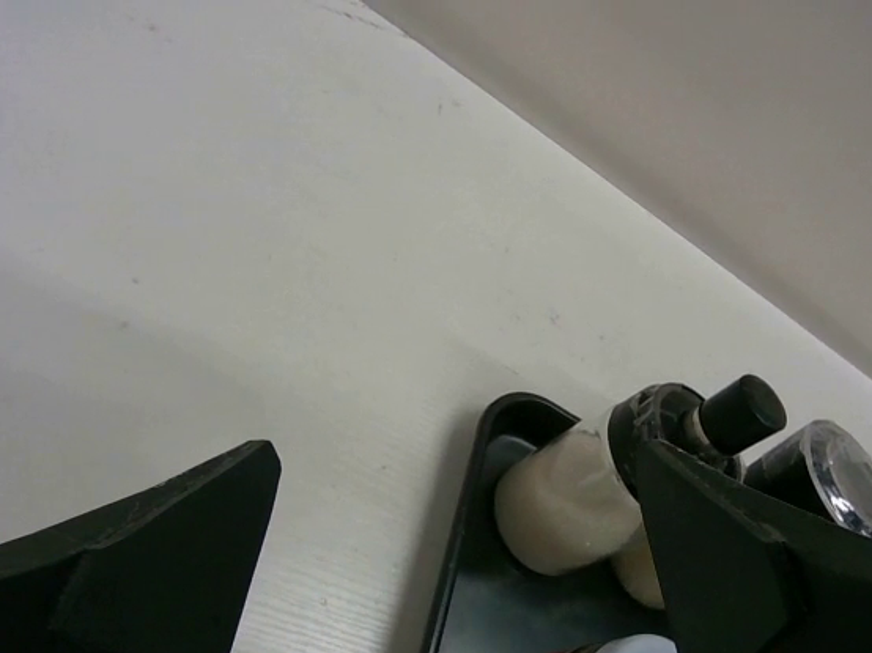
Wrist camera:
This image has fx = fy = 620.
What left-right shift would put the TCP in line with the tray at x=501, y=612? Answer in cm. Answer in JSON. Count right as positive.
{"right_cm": 1.8}
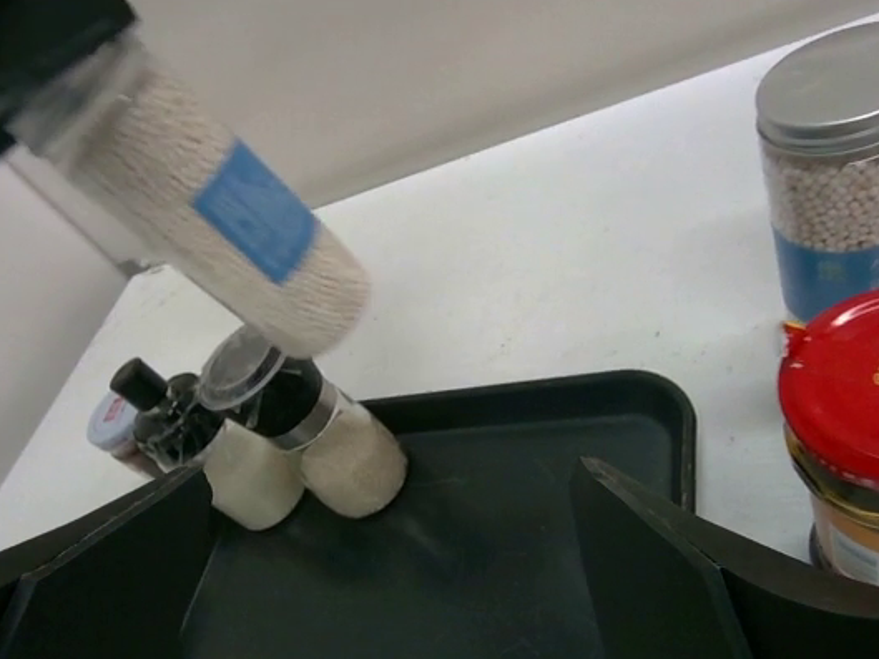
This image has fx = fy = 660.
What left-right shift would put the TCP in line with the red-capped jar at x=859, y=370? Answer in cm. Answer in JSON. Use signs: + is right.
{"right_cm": 12.7}
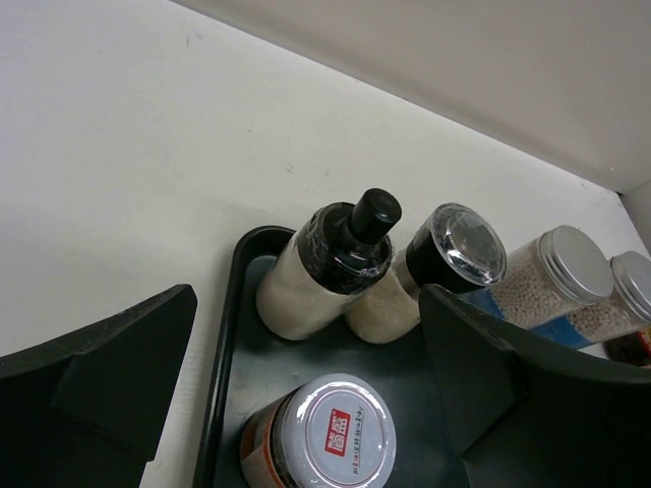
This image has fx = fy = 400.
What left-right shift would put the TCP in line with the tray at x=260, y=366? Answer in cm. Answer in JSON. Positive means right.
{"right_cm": -3.8}
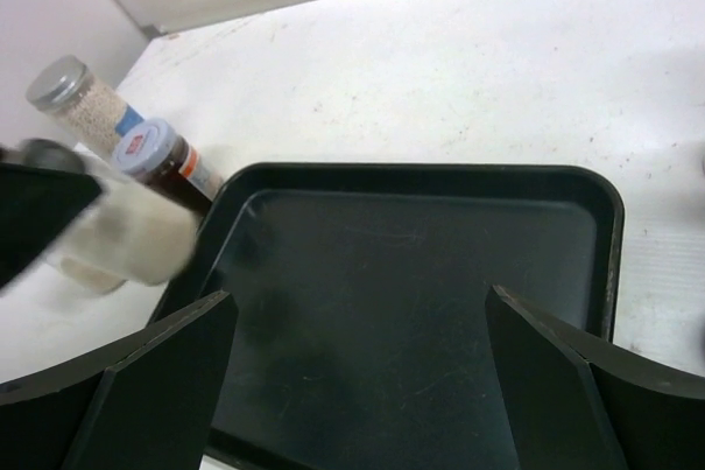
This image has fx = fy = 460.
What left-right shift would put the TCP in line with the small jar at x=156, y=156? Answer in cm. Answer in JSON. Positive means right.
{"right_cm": -17.7}
